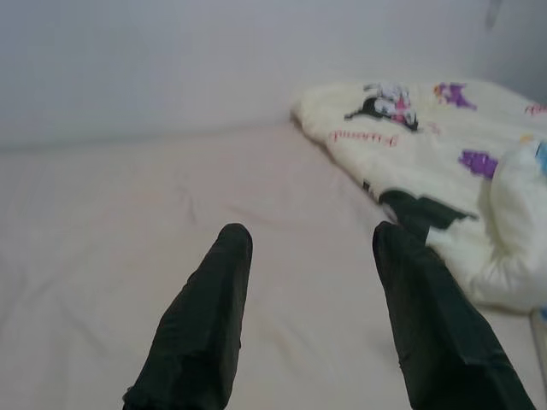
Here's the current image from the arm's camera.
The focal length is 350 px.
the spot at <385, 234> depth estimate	9.6 cm
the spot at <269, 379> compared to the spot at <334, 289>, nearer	The spot at <269, 379>
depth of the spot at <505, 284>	43.3 cm
